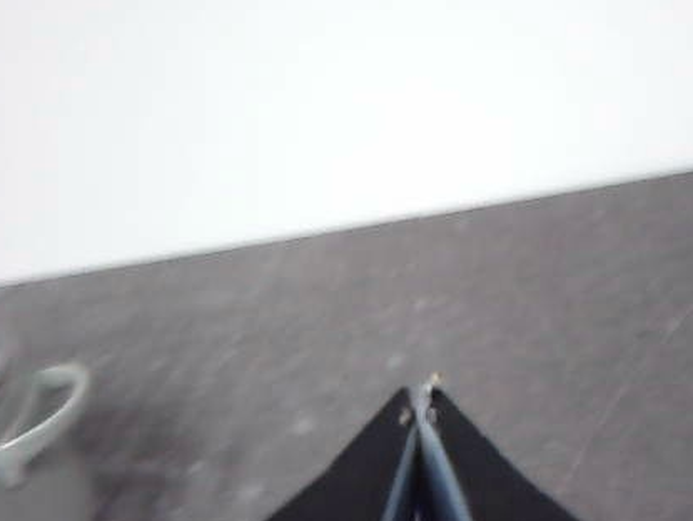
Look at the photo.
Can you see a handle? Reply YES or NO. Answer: YES.
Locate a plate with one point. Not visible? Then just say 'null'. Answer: null
